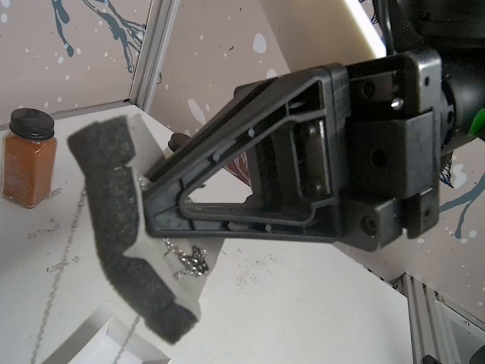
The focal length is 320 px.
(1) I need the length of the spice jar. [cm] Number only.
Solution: 11.2
